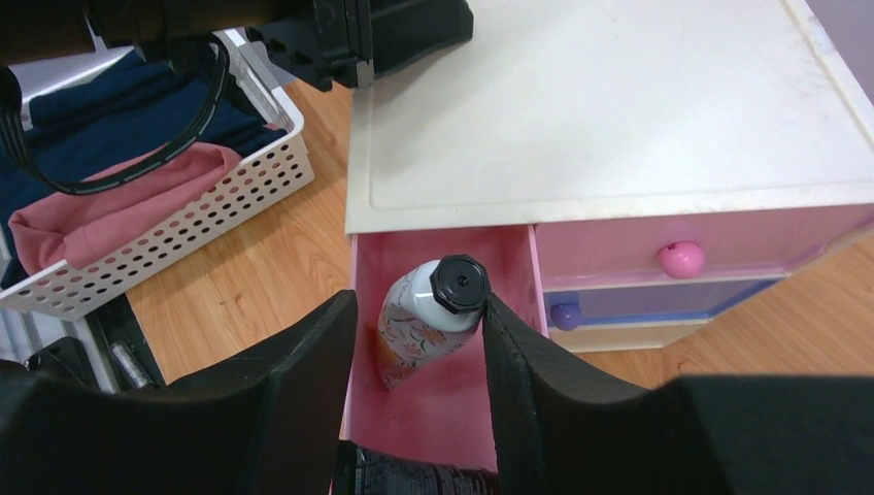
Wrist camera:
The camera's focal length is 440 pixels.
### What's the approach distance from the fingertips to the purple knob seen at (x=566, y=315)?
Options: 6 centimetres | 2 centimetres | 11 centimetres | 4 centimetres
6 centimetres

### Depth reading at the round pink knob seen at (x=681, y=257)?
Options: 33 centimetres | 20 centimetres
20 centimetres

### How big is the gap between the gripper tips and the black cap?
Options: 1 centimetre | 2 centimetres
2 centimetres

